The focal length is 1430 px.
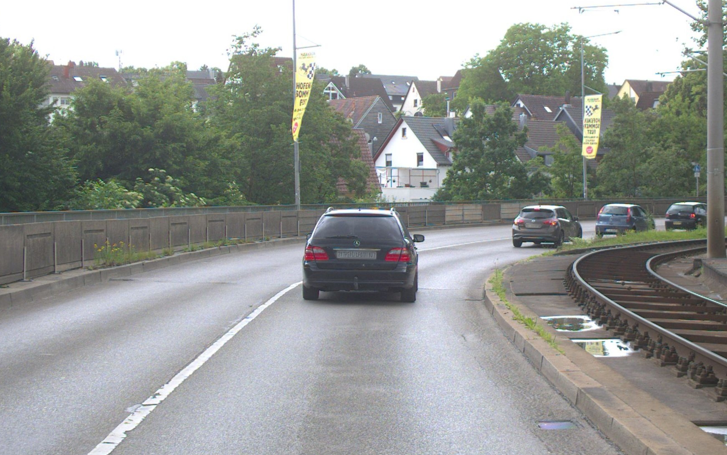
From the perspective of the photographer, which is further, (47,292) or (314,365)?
(47,292)

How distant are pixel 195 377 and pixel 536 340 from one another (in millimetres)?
4026

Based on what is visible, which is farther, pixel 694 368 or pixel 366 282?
pixel 366 282

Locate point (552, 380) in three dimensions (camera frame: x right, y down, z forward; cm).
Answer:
(169, 135, 1277)

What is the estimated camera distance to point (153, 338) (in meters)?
16.4

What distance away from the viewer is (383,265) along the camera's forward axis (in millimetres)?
21216

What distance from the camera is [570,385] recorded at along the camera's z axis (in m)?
11.8

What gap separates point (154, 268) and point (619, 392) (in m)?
20.2

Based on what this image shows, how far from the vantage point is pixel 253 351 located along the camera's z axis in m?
15.0

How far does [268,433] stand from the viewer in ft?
31.8

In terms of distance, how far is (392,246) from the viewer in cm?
2127

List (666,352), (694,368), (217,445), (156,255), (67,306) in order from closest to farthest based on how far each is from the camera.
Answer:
1. (217,445)
2. (694,368)
3. (666,352)
4. (67,306)
5. (156,255)

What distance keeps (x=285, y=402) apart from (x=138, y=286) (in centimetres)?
1461

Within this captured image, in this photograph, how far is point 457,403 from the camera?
11.4 meters

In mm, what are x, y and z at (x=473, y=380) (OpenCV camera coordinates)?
(990, 1365, 12866)

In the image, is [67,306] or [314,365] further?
[67,306]

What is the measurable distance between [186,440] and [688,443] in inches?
126

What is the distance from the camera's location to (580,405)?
36.2ft

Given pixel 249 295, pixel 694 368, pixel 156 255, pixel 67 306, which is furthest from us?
pixel 156 255

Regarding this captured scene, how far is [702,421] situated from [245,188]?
1870 inches

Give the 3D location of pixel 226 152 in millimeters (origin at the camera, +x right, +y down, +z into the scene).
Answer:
(-5512, -3024, 57654)

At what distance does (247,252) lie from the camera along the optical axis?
4041 centimetres

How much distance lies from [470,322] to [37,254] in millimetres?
7379
